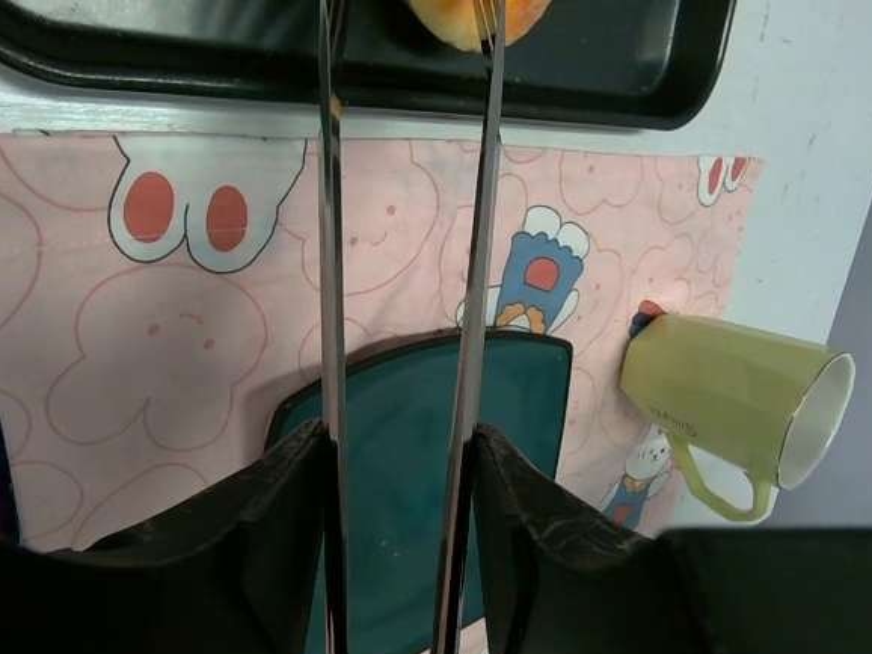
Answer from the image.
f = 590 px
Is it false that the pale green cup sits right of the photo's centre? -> no
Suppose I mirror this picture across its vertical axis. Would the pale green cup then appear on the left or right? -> left
